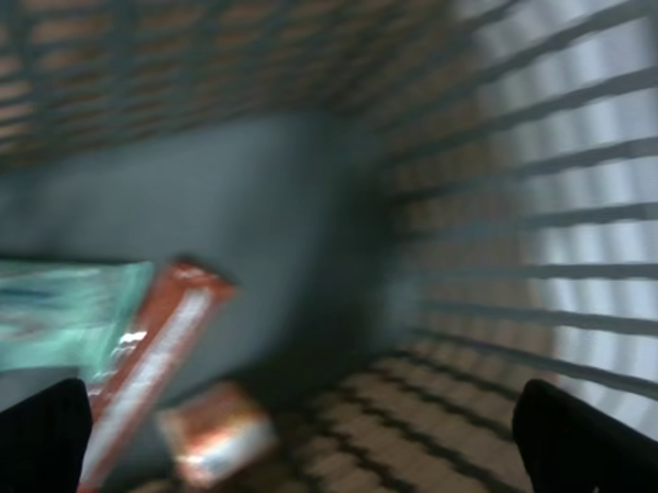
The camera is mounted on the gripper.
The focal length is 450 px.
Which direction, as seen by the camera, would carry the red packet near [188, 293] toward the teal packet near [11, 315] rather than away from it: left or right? left
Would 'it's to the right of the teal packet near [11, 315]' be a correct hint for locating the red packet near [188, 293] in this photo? yes
